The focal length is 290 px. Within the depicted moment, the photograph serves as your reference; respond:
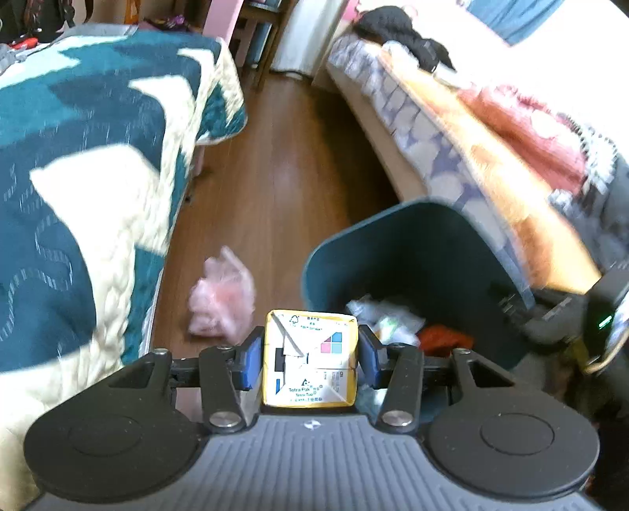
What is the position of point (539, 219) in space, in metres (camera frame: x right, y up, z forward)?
(0.344, 0.063, 0.342)

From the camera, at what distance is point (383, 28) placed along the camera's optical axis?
38.60 inches

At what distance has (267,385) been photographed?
0.113 meters

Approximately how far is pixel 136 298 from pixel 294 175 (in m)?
0.732

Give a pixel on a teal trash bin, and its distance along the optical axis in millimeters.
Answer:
(393, 252), 394 millimeters

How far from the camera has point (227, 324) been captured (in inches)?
17.37

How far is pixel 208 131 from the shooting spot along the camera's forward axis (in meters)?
0.503

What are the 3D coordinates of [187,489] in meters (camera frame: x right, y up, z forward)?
(-0.021, -0.039, 0.036)

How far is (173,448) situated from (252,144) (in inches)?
37.02

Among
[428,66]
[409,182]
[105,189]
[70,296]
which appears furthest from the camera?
[428,66]

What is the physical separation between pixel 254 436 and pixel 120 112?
216mm

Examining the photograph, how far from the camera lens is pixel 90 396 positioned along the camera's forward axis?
55 mm

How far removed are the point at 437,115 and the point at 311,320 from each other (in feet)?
2.002

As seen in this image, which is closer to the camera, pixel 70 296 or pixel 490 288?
pixel 70 296

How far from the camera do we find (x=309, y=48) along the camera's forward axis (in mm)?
1371

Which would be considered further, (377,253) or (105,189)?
(377,253)

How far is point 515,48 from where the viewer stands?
4.090 feet

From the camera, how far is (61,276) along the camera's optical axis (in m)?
0.083

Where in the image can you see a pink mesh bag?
(222, 295)
